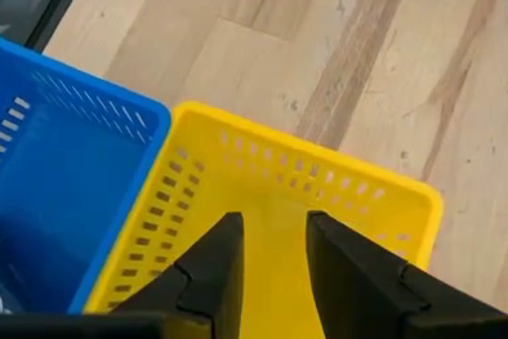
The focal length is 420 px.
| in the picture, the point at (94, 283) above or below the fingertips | below |
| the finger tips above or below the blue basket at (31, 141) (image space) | below |
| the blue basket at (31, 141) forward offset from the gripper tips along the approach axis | 129 mm |
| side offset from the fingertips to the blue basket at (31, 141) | 126 mm left |
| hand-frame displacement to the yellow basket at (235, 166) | 10 mm left / 22 mm down / 99 mm forward |
